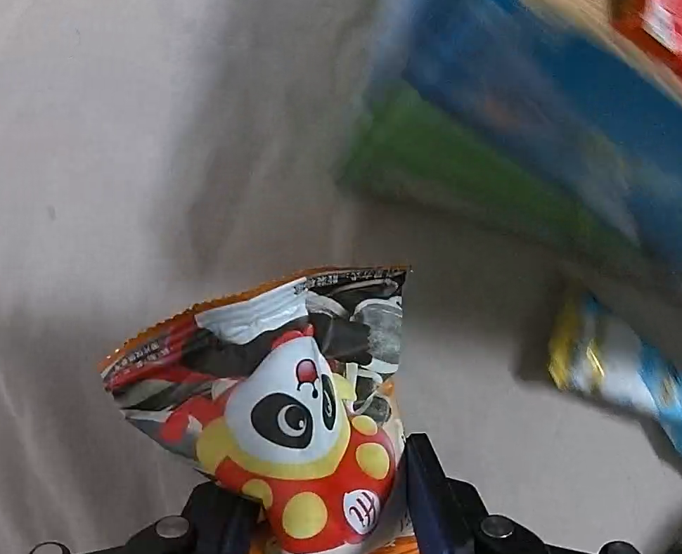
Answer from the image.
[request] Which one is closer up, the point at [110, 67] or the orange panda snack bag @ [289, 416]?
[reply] The orange panda snack bag @ [289, 416]
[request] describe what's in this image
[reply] A gripper's black fingers are at a snack packet with a cartoon panda on it, above a pale greyish cloth, with a blue and white wrapped item at the right and a blurry blue and green box at the upper right.
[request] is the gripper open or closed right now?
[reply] It's partly open, with its fingers on either side of a packet.
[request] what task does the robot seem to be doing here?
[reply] picking up a snack packet
